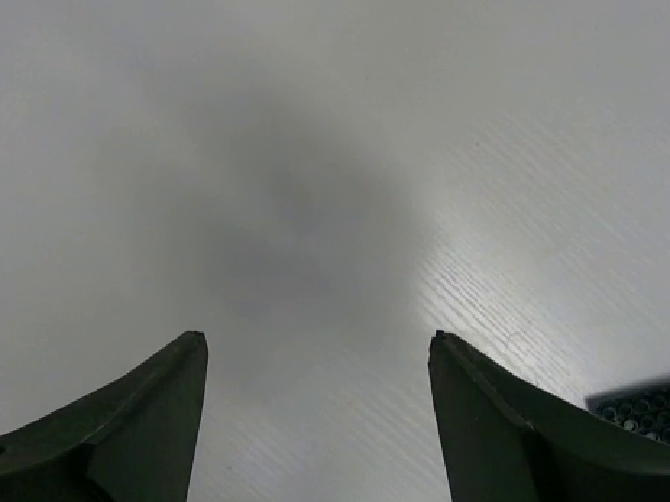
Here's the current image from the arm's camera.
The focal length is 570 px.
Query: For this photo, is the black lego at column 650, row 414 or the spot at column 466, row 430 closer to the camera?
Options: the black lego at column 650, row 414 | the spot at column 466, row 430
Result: the spot at column 466, row 430
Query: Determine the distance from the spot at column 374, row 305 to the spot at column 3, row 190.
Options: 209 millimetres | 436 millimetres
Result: 209 millimetres
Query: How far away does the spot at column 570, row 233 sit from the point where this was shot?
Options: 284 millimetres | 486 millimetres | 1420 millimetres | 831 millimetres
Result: 284 millimetres
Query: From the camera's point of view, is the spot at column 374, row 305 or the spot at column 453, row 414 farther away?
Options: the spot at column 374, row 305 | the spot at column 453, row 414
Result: the spot at column 374, row 305
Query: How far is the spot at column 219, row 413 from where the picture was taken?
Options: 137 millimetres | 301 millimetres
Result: 301 millimetres
